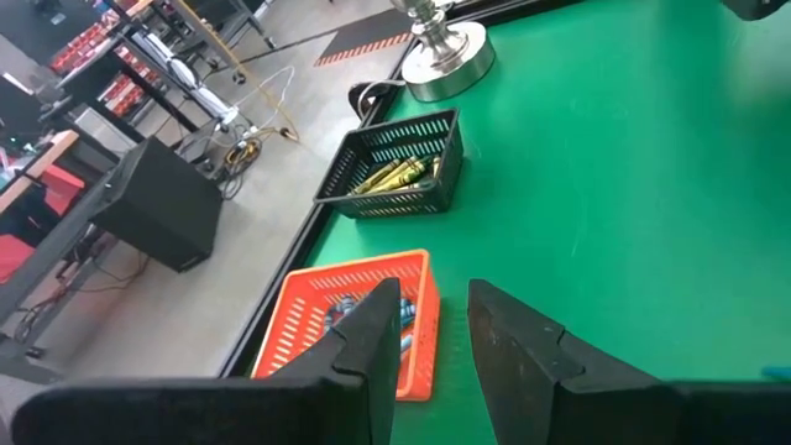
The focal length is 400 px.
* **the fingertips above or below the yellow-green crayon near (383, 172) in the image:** below
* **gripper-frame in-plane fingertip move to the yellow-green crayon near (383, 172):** left: 1.2 inches, then down: 1.9 inches
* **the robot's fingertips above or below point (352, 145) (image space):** below
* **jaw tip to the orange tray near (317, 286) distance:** 11.5 inches
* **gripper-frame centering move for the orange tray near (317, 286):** left: 3.5 inches, then down: 5.1 inches
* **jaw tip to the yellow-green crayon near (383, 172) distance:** 15.0 inches
